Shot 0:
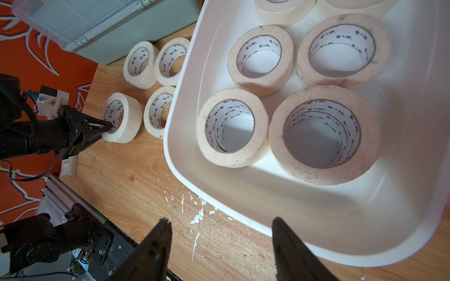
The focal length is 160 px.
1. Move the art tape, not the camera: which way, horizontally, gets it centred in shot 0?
Right.
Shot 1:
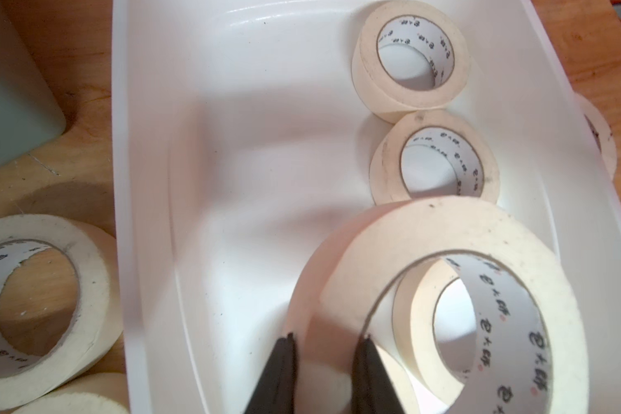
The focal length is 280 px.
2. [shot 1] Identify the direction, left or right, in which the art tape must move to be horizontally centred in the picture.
Left.
